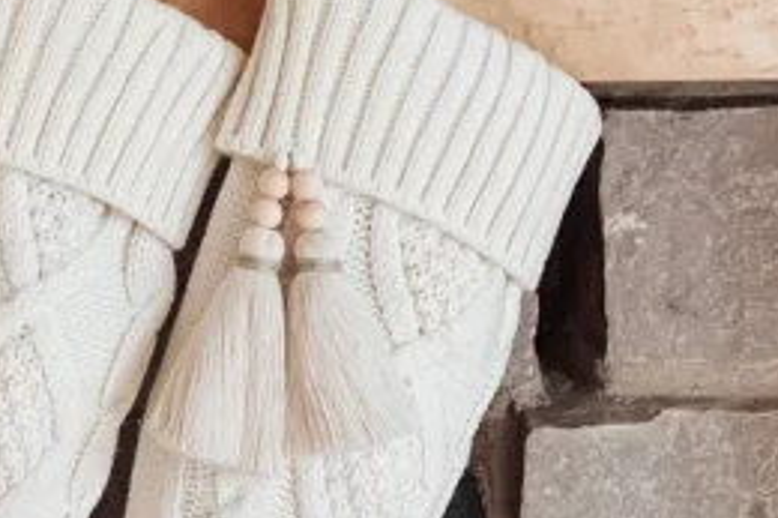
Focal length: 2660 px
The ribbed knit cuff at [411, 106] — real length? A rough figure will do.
Roughly 5 inches.
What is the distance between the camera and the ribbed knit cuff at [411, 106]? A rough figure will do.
Roughly 41 inches.
